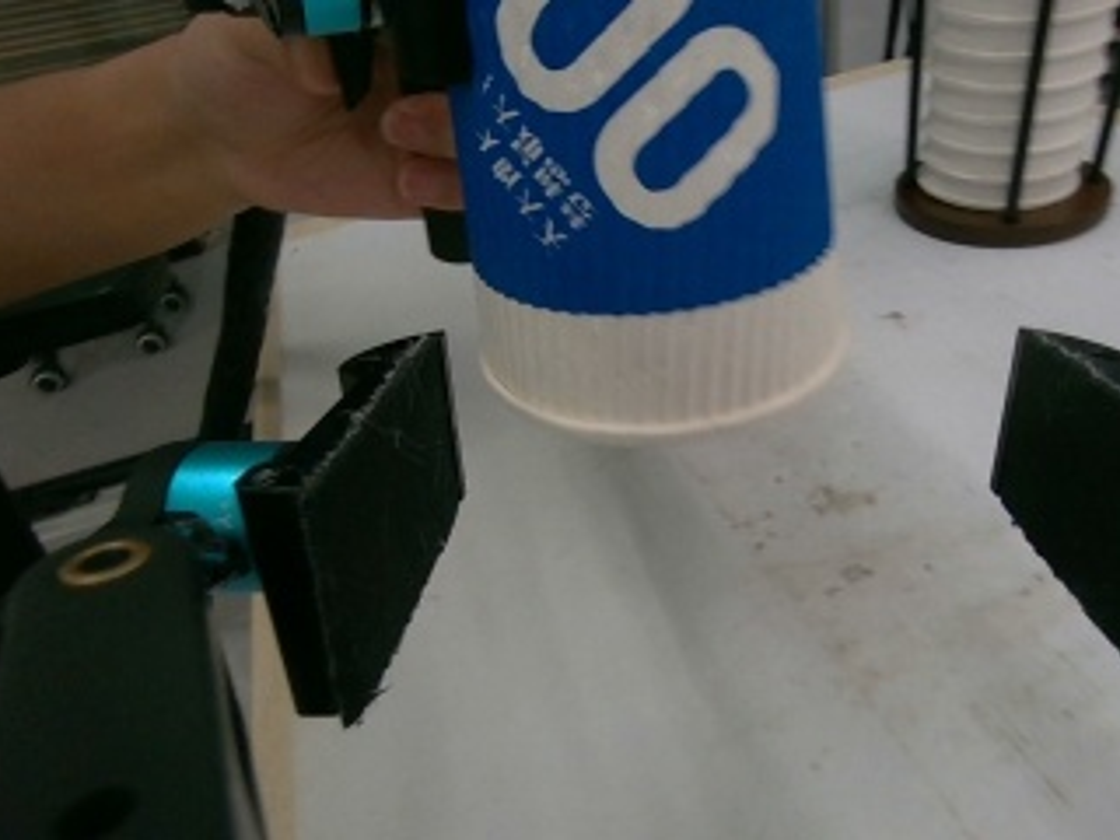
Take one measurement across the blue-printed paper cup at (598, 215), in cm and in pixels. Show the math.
Real size ≈ 6.0 cm
Edge pixels: (470, 228), (829, 194)
Size in the image = sqrt((829 - 470)^2 + (228 - 194)^2) = 361 px
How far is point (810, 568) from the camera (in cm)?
22.8
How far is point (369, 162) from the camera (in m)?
0.267
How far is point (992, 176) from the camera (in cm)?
36.1
